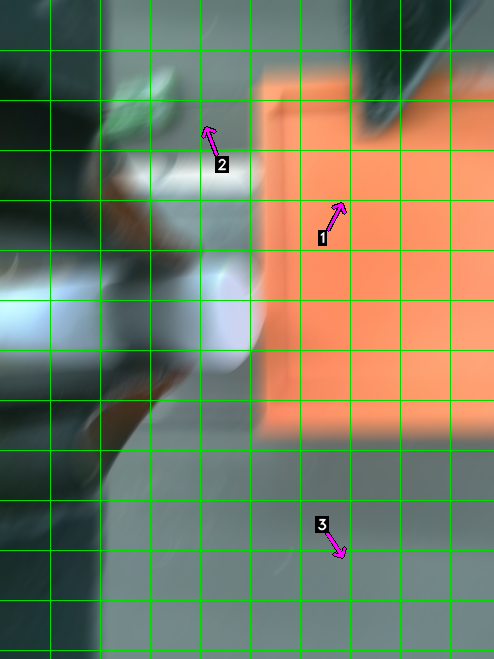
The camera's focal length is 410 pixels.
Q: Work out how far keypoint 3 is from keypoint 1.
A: Approximately 25.0 centimetres.
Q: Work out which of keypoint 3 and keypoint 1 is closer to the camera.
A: Keypoint 1.
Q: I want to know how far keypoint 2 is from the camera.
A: Approximately 35.0 centimetres.
